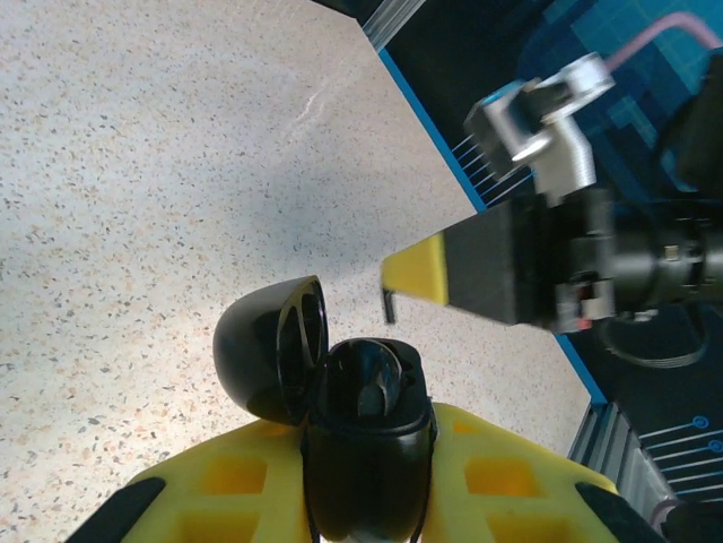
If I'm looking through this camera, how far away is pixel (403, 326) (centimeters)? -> 41.6 cm
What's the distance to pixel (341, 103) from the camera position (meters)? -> 0.553 m
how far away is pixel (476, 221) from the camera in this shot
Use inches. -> 8.2 in
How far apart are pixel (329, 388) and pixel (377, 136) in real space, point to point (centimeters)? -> 54.1 cm
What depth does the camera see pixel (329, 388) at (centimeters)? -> 7.3 cm
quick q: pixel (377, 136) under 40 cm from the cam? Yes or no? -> no
